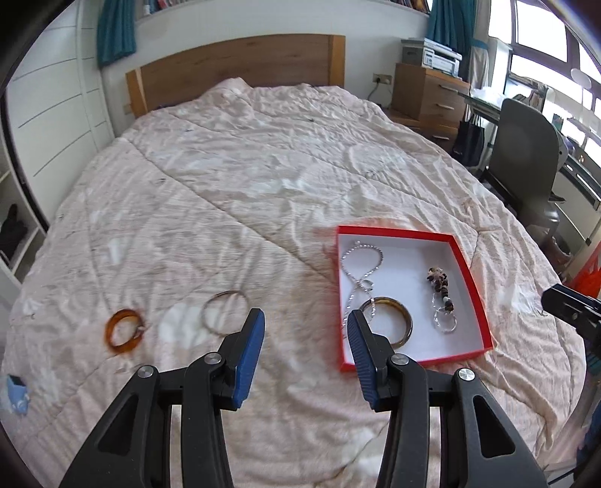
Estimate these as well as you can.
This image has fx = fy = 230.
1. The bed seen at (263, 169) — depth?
0.528 m
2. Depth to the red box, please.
0.310 m
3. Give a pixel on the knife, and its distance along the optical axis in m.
I can't answer that: there isn't a knife in the photo.
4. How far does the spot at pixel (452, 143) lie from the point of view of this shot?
1.439 m
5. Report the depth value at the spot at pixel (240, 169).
0.535 m
